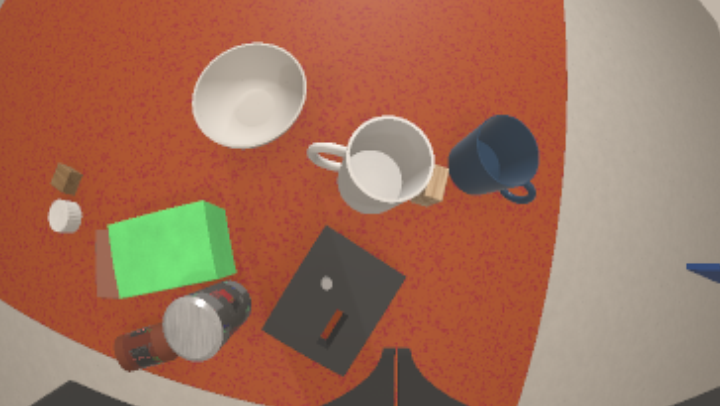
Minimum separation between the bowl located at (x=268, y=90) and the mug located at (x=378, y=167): 3.5 cm
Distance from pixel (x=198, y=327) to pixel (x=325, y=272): 14.5 cm
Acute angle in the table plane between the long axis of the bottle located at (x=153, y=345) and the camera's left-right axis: 18°
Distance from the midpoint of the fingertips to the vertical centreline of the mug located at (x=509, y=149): 22.1 cm
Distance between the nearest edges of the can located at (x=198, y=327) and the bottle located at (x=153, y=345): 2.9 cm
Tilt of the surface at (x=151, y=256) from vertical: 90°
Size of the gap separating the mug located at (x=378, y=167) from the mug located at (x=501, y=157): 5.7 cm
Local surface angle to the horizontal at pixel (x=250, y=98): 1°
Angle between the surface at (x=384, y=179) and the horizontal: 0°
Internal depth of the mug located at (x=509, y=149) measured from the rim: 8.0 cm
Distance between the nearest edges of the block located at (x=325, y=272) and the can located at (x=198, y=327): 2.0 cm
